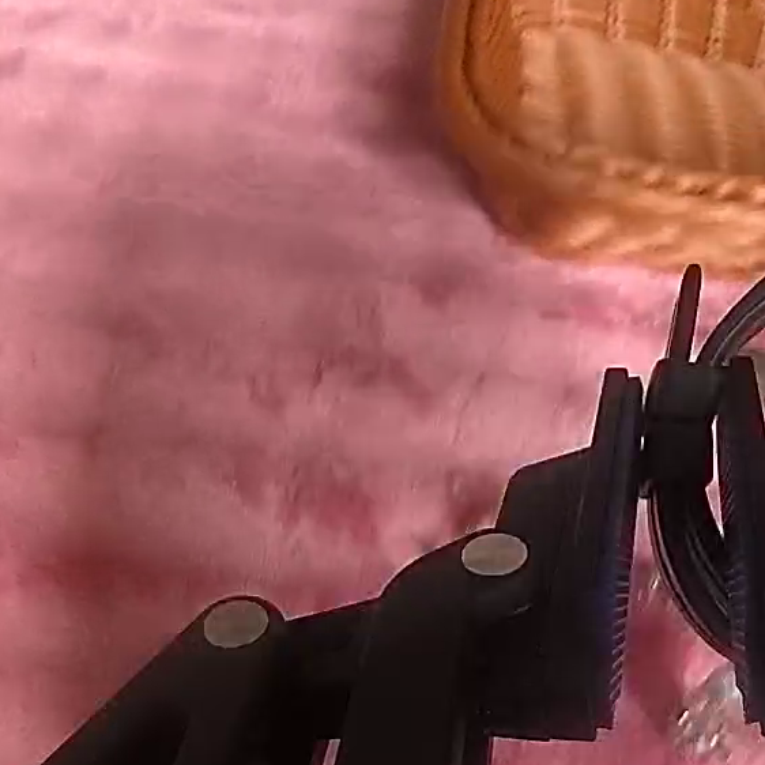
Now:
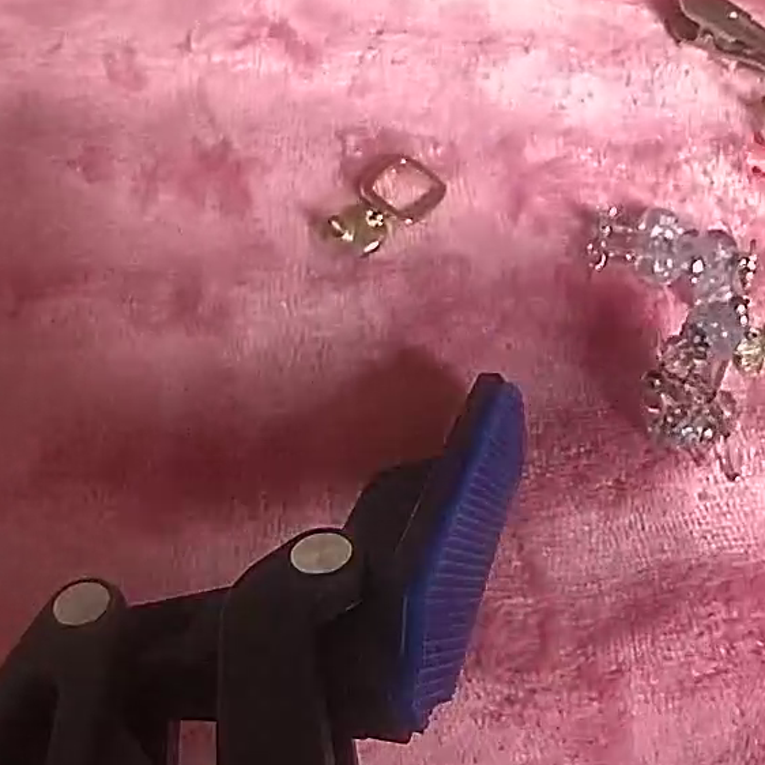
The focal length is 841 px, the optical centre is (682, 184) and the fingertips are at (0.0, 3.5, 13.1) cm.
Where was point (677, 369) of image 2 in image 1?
[697, 695]
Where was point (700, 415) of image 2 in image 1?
[708, 734]
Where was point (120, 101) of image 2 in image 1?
[264, 422]
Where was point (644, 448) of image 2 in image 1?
[664, 753]
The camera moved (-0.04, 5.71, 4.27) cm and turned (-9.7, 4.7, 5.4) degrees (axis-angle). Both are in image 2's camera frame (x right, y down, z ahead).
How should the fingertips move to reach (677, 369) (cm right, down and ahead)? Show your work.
Match in image 1: (697, 695)
Lens distortion: too large to triangulate
Depth by eye ~ 15.1 cm
Right of the camera = (x - centre x) * depth / focal length = (677 - 682) * 15.1 / 841 = -0.1 cm
Down from the camera = (y - centre y) * depth / focal length = (369 - 184) * 15.1 / 841 = 3.3 cm
From the fingertips = (right, down, depth) - fingertips = (-0.1, 3.3, 15.1) - (0.0, 3.5, 13.1) = (-0.1, -0.2, 2.0) cm
Between the fingers? no
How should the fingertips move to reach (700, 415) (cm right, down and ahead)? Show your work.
Match in image 1: (708, 734)
Lens distortion: too large to triangulate
Depth by eye ~ 14.6 cm
Right of the camera = (x - centre x) * depth / focal length = (700 - 682) * 14.6 / 841 = 0.3 cm
Down from the camera = (y - centre y) * depth / focal length = (415 - 184) * 14.6 / 841 = 4.0 cm
From the fingertips = (right, down, depth) - fingertips = (0.3, 4.0, 14.6) - (0.0, 3.5, 13.1) = (0.3, 0.5, 1.5) cm
Between the fingers? maybe
